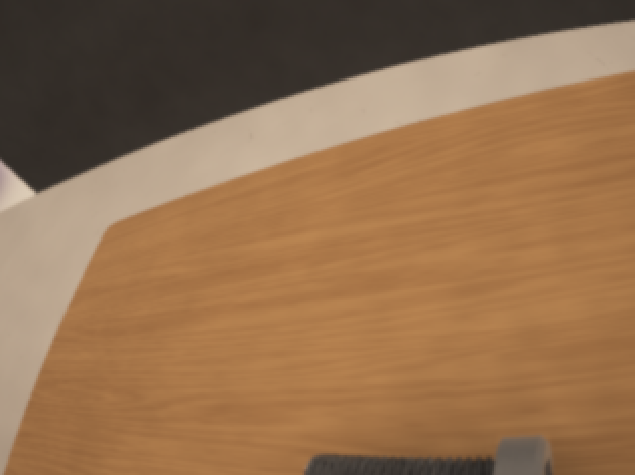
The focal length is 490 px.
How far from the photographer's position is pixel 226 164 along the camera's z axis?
38.3 centimetres

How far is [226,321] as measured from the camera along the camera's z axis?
26.3cm

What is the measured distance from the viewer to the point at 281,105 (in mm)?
399

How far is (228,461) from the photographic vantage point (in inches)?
8.00

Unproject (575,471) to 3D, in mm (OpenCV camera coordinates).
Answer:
(80, 74, 128)

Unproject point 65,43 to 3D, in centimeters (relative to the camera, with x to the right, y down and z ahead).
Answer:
(-45.0, -34.3, 75.3)

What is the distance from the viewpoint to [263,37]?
64.0cm

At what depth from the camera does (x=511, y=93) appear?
258 mm

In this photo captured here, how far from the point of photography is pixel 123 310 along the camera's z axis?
1.088 feet

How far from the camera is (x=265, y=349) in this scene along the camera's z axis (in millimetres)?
235

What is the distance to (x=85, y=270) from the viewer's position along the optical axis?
413mm

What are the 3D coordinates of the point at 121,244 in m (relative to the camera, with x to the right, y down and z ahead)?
(-0.167, 0.005, 0.400)
